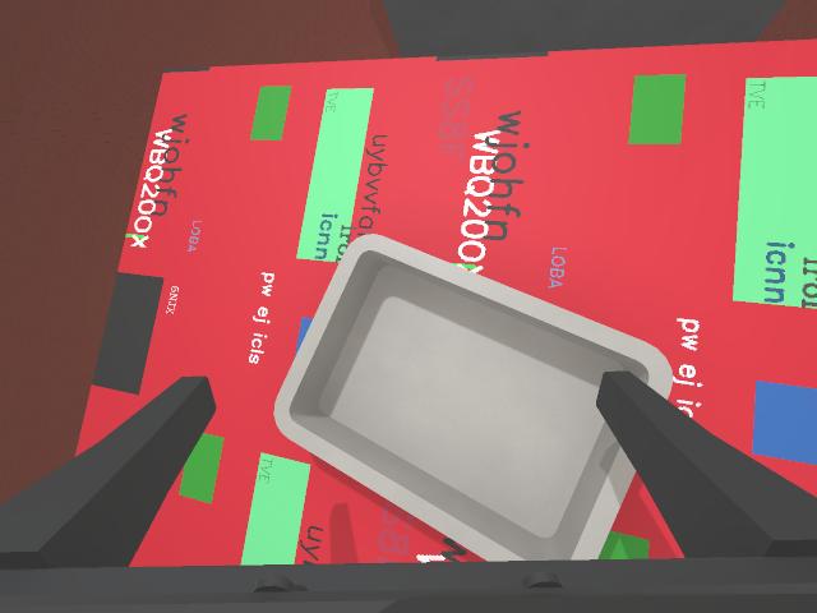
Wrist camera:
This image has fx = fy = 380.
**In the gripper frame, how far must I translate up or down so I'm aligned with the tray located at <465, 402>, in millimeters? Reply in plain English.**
About 43 millimeters down.

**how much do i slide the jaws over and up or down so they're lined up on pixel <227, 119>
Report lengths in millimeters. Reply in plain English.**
The offset is 99 millimeters left and 65 millimeters up.

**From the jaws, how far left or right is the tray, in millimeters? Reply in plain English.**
From here, 25 millimeters right.

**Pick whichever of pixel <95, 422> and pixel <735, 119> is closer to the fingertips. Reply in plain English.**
Pixel <735, 119> sits closer.

